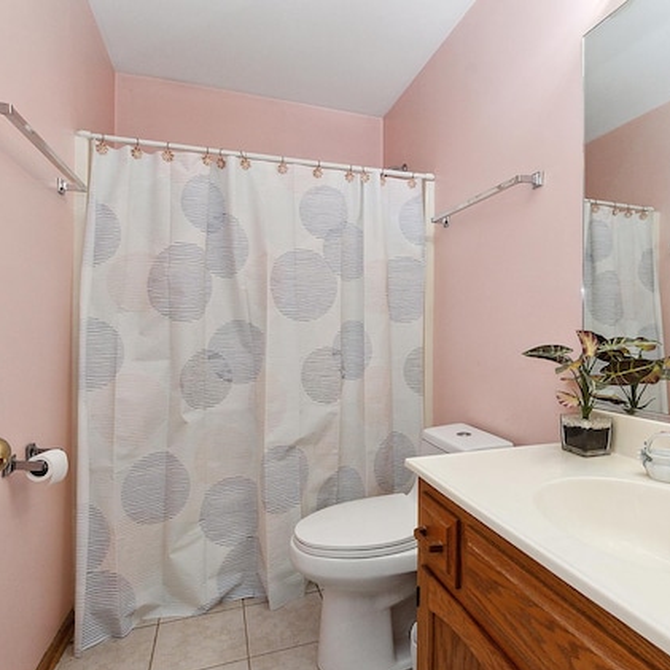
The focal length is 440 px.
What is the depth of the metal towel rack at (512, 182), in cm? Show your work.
Endpoints: (432, 222), (544, 174)
Physical span ≈ 39.0 cm
Span in pixels = √((544 − 432)² + (222 − 174)²) = 122 px
Depth = focal length × physical span / span in pixels = 440 × 39.0 / 122 = 140.7 cm
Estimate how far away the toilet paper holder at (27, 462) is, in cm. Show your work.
Endpoints: (2, 470), (48, 470)
Physical span ≈ 9.9 cm
Span in pixels = 48 − 2 = 46 px
Depth = focal length × physical span / span in pixels = 440 × 9.9 / 46 = 94.7 cm
